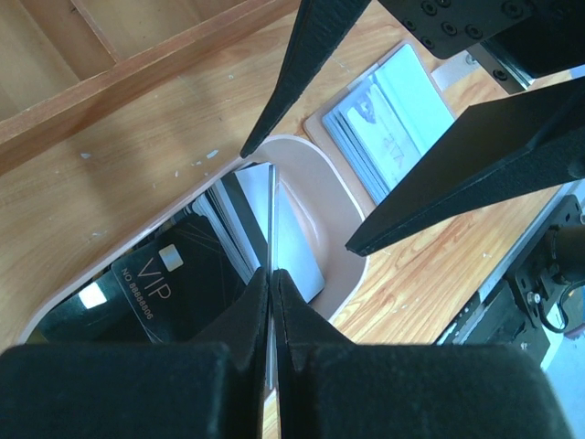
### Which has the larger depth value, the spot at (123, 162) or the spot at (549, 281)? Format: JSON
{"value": "spot at (549, 281)"}

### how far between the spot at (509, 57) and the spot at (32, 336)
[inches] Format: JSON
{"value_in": 7.9}

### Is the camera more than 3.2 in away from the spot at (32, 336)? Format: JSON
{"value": true}

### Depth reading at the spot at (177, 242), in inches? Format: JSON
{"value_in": 7.4}

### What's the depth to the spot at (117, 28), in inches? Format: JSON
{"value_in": 8.2}

